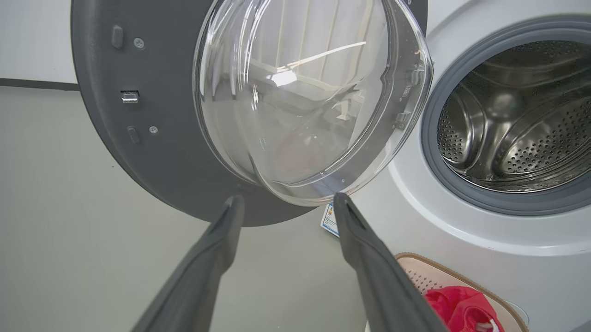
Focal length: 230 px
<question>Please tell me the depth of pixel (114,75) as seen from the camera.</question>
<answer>roughly 139 mm</answer>
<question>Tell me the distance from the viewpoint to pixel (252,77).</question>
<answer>roughly 182 mm</answer>
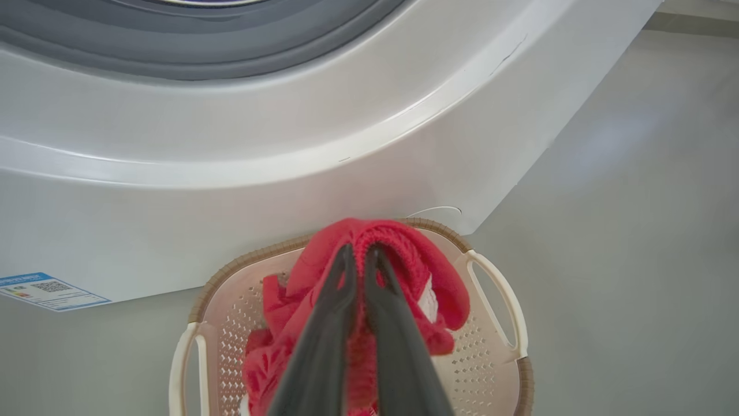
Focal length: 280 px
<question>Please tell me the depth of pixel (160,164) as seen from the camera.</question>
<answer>roughly 196 mm</answer>
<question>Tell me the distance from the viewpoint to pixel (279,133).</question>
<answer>roughly 207 mm</answer>
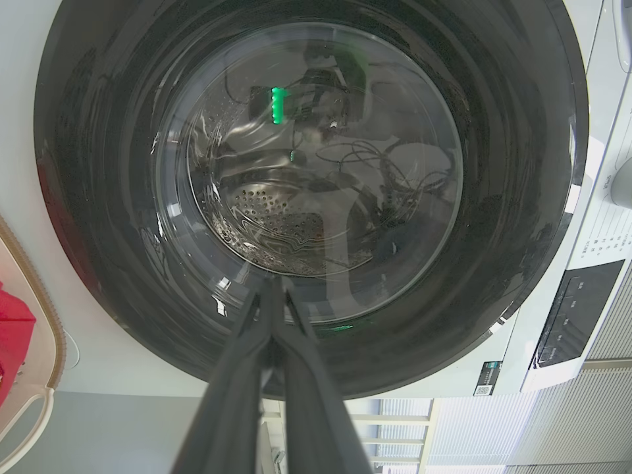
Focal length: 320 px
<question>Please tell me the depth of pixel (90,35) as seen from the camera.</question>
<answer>roughly 199 mm</answer>
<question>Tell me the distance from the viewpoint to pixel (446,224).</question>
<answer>roughly 311 mm</answer>
